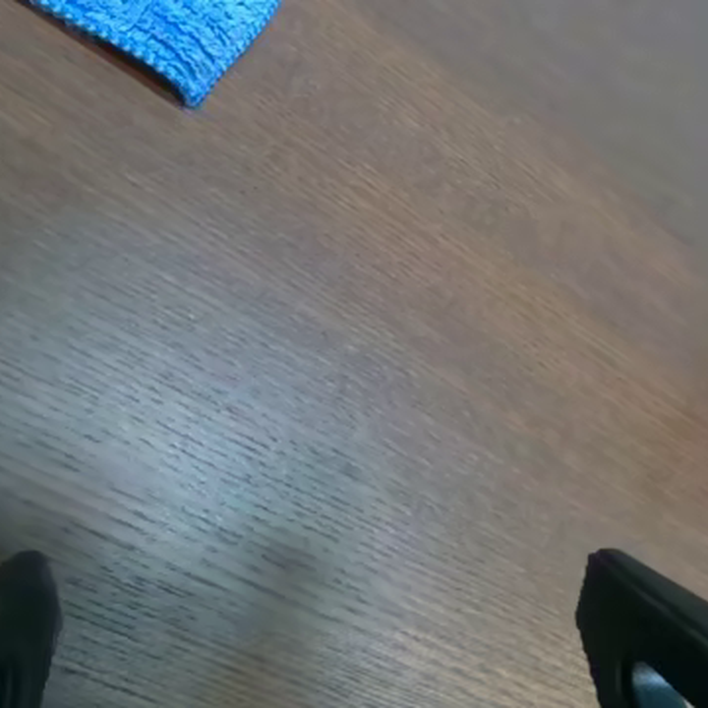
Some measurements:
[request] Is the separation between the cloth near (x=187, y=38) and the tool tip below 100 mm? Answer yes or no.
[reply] no
